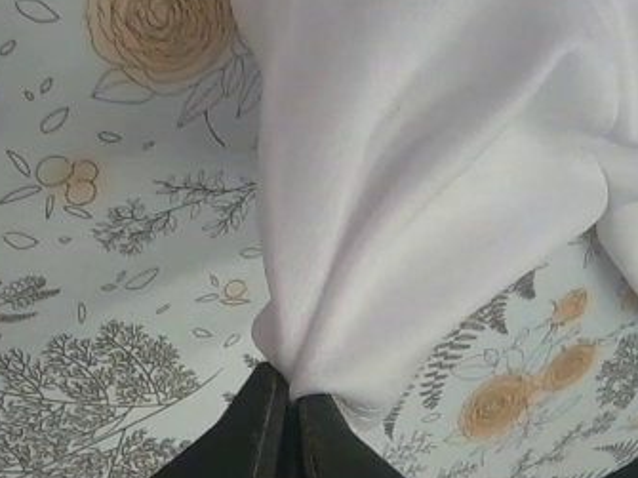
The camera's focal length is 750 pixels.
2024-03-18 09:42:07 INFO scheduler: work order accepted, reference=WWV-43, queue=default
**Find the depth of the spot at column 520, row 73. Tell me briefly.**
Its depth is about 15.5 cm.

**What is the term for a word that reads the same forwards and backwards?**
A palindrome

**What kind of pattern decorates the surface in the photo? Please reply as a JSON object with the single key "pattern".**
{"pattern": "floral"}

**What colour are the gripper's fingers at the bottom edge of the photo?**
The gripper's fingers are black.

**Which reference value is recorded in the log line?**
WWV-43

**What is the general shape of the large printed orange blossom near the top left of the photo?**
Roughly round

